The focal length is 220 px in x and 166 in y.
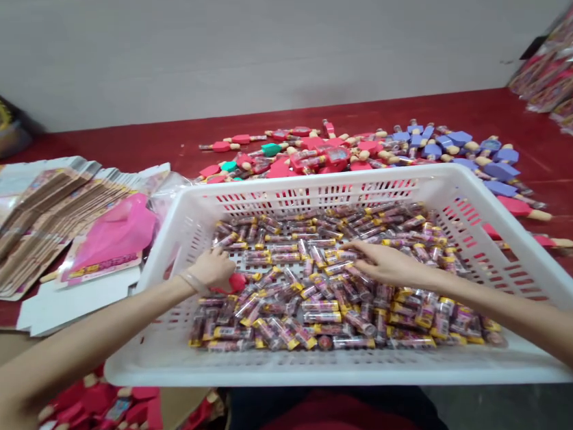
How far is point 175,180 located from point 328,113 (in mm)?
813

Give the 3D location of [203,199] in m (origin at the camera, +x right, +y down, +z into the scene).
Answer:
(-0.200, -0.050, 0.522)

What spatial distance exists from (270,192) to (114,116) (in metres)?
1.349

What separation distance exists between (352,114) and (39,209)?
127.2cm

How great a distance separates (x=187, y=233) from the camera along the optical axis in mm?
471

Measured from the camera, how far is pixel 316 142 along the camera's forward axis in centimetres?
63.3

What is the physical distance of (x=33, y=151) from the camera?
43.85 inches

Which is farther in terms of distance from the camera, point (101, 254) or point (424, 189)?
point (101, 254)

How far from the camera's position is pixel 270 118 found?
1056 mm

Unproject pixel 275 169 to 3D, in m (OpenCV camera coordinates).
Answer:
(-0.034, -0.177, 0.629)

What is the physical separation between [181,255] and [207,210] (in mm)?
162

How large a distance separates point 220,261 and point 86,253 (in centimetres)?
46.4

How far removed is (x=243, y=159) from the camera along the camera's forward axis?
731 mm

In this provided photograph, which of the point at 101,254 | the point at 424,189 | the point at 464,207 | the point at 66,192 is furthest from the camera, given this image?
the point at 66,192

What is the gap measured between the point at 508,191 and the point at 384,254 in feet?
1.736

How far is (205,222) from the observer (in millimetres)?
543

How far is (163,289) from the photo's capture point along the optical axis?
31.5 centimetres

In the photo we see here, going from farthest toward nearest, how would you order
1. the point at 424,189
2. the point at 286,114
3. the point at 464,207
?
the point at 286,114, the point at 424,189, the point at 464,207

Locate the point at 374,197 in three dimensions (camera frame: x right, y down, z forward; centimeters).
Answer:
(21.7, -5.7, 53.3)

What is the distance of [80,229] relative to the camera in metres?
0.676

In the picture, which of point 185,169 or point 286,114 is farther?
point 286,114

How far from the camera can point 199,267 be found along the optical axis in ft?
1.189

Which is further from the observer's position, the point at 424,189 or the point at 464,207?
the point at 424,189
